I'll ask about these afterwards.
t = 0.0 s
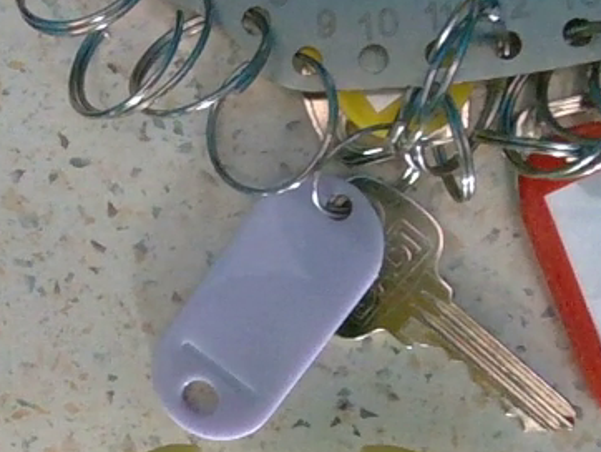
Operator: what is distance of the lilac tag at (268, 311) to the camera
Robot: 107 millimetres.
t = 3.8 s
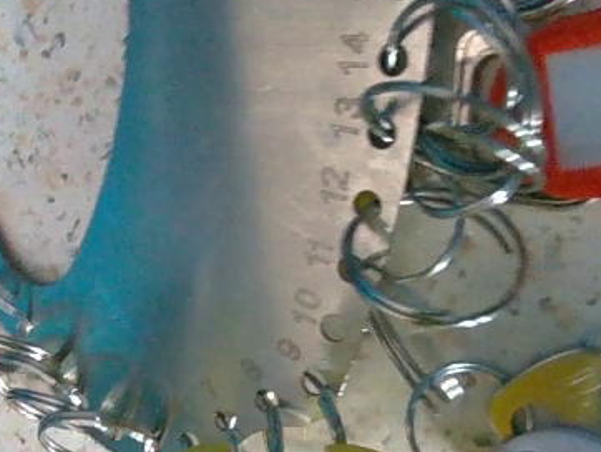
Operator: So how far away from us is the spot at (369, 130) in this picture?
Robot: 91 millimetres.
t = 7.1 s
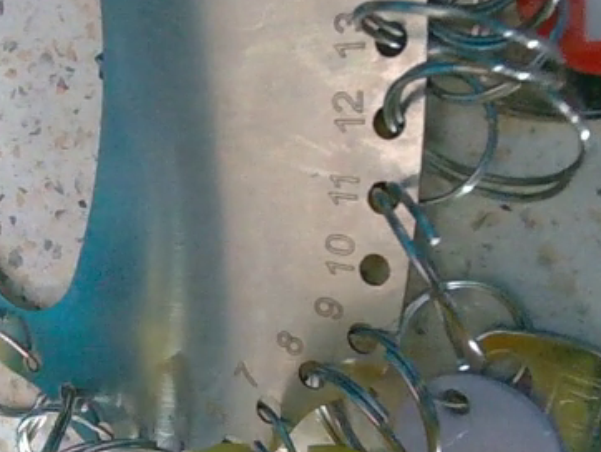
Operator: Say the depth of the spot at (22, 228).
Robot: 118 millimetres.
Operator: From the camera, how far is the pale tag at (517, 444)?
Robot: 87 millimetres.
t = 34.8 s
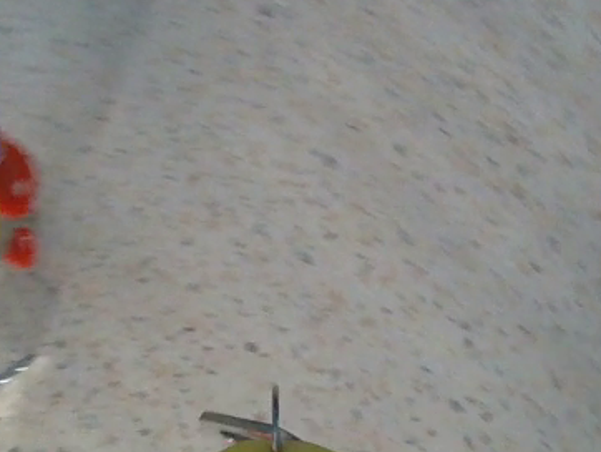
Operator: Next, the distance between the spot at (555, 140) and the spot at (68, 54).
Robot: 197 millimetres.
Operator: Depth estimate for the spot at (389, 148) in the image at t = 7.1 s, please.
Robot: 89 millimetres.
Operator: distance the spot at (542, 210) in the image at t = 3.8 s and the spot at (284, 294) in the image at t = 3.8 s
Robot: 40 millimetres.
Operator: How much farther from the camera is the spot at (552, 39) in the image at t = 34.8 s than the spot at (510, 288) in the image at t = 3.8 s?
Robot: 161 millimetres.
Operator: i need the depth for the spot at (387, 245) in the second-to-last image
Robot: 91 millimetres.
